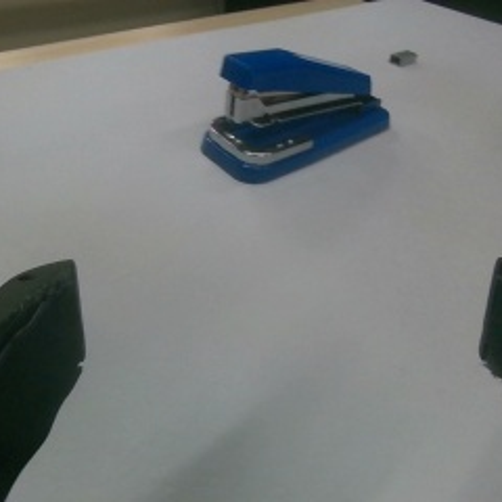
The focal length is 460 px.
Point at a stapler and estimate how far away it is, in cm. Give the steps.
Pixel: (304, 109)
Edges: (285, 173), (314, 59)
Size in pixels = √((314 − 285)² + (173 − 59)²) = 118 px
Physical size ≈ 6.6 cm
Distance from the camera = focal length × physical size ÷ size in pixels = 460 × 6.6 ÷ 118 = 25.7 cm
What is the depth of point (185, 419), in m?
0.158
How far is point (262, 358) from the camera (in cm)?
17.8
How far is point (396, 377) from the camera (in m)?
0.175
